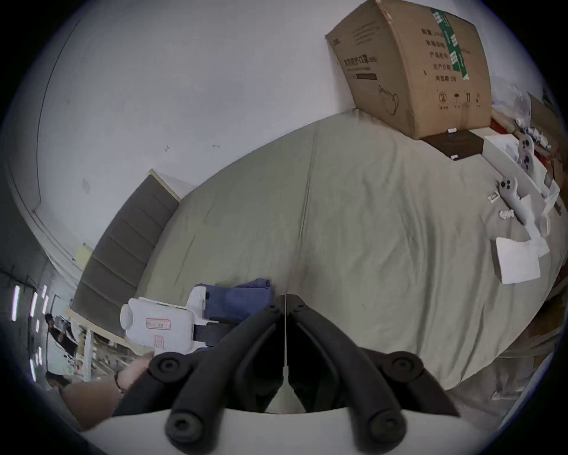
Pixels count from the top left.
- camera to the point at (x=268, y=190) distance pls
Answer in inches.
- About 22.7 inches
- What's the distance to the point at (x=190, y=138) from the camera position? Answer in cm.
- About 92.7 centimeters
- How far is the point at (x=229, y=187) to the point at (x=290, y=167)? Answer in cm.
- About 34.6 centimeters
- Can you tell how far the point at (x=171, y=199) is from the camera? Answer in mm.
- About 1168 millimeters
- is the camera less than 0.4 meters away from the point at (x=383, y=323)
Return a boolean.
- True
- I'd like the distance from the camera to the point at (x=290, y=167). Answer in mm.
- About 606 millimeters
